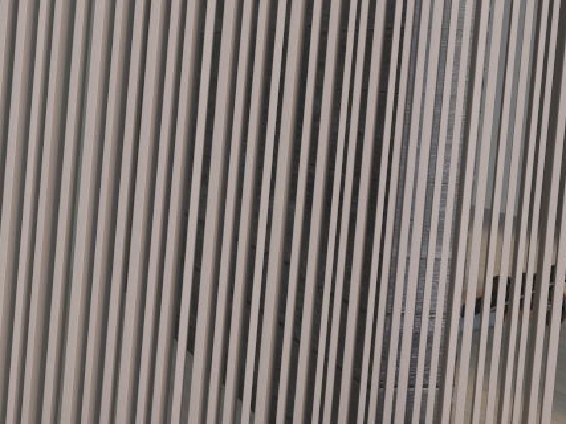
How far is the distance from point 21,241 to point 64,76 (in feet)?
0.87

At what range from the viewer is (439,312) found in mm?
2069

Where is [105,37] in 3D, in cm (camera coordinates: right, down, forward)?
(-28, -27, 182)

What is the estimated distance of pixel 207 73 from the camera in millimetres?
1871

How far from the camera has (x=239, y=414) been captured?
333 cm

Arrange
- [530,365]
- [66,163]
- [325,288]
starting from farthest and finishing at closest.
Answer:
[530,365] > [325,288] > [66,163]

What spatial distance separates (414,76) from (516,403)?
0.62 m

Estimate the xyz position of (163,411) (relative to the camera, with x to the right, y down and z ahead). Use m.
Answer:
(-0.20, 0.33, 1.95)

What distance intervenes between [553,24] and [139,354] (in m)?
0.92

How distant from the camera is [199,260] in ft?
13.0

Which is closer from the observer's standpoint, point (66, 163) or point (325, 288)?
point (66, 163)

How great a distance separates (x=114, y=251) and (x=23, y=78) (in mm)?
306

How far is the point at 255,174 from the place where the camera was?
76.9 inches

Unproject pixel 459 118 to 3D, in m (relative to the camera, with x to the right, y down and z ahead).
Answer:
(0.31, -0.16, 2.03)

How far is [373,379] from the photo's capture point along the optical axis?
6.71ft

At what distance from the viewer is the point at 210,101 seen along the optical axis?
394 cm

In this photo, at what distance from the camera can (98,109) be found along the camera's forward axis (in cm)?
183

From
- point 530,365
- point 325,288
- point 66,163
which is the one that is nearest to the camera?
point 66,163

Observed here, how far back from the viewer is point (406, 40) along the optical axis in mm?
1984

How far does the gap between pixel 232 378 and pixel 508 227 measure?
1.83 ft

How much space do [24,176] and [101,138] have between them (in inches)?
5.3

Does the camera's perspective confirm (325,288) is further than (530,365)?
No
